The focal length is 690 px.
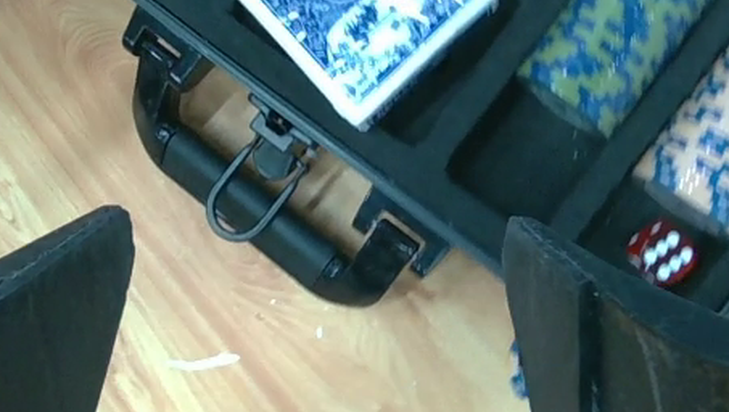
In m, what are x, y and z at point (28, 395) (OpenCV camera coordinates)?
(-0.050, 0.028, 0.104)

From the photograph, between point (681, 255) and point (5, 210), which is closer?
point (681, 255)

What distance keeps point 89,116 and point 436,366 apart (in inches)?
7.86

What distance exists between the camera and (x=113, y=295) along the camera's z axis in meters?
0.14

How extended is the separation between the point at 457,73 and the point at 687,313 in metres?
0.18

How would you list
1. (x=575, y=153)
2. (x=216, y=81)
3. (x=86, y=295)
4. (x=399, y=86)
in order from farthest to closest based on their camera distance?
(x=216, y=81) → (x=575, y=153) → (x=399, y=86) → (x=86, y=295)

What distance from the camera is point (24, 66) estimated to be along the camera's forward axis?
33.3 cm

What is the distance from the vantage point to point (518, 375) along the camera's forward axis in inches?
11.59

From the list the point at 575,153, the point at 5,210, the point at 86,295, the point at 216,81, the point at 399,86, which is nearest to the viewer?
the point at 86,295

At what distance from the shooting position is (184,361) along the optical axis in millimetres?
321

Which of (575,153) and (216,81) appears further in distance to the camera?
(216,81)

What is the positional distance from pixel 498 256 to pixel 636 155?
59mm

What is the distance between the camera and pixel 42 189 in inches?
13.07

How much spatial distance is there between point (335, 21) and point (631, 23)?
98 millimetres

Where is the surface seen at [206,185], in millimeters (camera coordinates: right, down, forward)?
(-68, -9, 296)

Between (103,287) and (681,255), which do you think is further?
(681,255)

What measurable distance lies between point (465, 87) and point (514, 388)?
131 millimetres

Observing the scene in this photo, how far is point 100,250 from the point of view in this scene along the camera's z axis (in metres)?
0.13

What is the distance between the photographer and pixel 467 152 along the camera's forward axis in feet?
0.84

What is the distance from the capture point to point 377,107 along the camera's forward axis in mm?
235

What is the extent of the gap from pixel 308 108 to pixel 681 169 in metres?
0.13

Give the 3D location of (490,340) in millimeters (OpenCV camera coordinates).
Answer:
(53, 56, 300)

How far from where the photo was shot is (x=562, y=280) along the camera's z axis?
0.11 meters
